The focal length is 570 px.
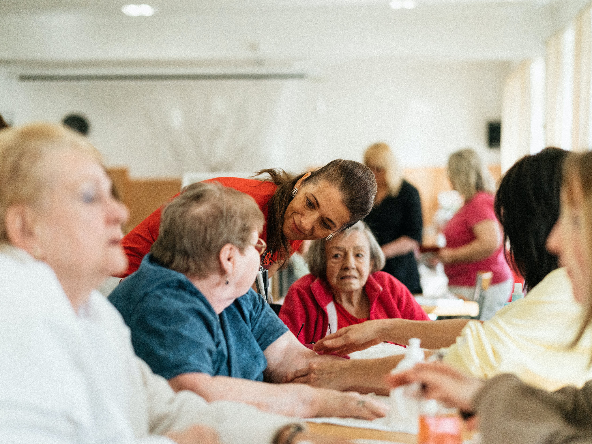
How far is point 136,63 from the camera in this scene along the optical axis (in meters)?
7.46

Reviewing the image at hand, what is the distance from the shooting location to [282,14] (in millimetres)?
6309

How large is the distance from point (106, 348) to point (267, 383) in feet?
1.95

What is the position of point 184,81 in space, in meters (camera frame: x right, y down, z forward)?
(-1.55, -1.96, 7.92)

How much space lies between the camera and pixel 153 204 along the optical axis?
8561 millimetres

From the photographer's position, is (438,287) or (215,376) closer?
(215,376)

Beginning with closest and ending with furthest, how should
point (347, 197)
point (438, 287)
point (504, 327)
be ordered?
point (504, 327) < point (347, 197) < point (438, 287)

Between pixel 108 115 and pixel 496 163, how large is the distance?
19.2 ft

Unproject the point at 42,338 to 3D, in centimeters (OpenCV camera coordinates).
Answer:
(-38, 18, 86)

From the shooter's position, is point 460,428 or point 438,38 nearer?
point 460,428

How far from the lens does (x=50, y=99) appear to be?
8.50 meters

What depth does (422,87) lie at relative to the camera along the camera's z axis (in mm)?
8533

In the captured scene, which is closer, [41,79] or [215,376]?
[215,376]

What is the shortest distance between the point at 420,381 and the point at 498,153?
7.98 metres

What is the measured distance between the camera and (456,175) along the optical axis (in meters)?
4.10

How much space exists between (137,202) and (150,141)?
3.06 ft

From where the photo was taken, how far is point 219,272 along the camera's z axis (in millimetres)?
1417

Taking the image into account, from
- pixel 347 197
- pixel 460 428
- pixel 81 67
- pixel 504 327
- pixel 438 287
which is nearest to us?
pixel 460 428

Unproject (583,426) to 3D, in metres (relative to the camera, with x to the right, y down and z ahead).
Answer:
(0.52, 0.37, 1.02)

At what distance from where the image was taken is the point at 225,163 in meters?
8.29

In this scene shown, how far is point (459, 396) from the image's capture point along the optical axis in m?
1.02

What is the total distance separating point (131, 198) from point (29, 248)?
313 inches

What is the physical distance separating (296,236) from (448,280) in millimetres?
2471
